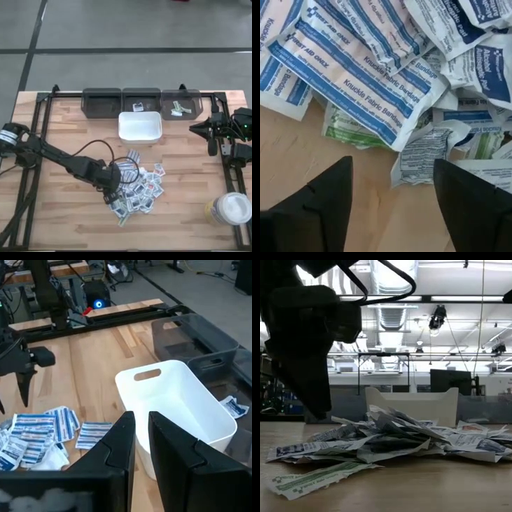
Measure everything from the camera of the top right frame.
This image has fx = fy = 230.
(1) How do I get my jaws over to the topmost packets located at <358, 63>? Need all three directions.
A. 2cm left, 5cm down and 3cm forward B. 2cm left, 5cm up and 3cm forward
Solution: B.
